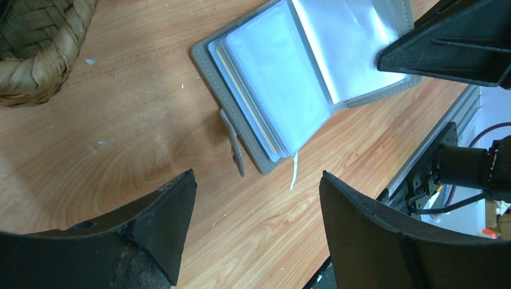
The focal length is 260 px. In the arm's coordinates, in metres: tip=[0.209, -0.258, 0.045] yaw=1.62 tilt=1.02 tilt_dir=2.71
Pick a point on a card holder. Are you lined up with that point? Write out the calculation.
Card holder: at (265, 129)
Where the gripper would land if it went straight down: (224, 170)
Gap right in the image ≈ 0.025 m
Gap up in the image ≈ 0.029 m
Image right, in the arm's axes = (cos(yaw), sin(yaw)) = (cos(1.62), sin(1.62)) = (-0.049, 0.999)
Image up, in the arm's axes = (-sin(yaw), cos(yaw)) = (-0.999, -0.049)
Move = gap right * image right + gap up * image up = 0.025 * (-0.049, 0.999) + 0.029 * (-0.999, -0.049) = (-0.030, 0.024) m
Goal = tip + move = (0.209, -0.258) + (-0.030, 0.024) = (0.179, -0.234) m
Length of the move = sqrt((-0.030)^2 + 0.024^2) = 0.038 m
Lined up (within 0.02 m)? 0.038 >= 0.02, so no
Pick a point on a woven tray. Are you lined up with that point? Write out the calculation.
Woven tray: at (43, 24)
Where the gripper would land if it went straight down: (224, 170)
Gap right in the image ≈ -0.096 m
Gap up in the image ≈ 0.072 m
Image right, in the arm's axes = (cos(yaw), sin(yaw)) = (cos(1.62), sin(1.62)) = (-0.049, 0.999)
Image up, in the arm's axes = (-sin(yaw), cos(yaw)) = (-0.999, -0.049)
Move = gap right * image right + gap up * image up = -0.096 * (-0.049, 0.999) + 0.072 * (-0.999, -0.049) = (-0.067, -0.099) m
Goal = tip + move = (0.209, -0.258) + (-0.067, -0.099) = (0.142, -0.357) m
Length of the move = sqrt((-0.067)^2 + (-0.099)^2) = 0.120 m
Lined up (within 0.02 m)? 0.120 >= 0.02, so no
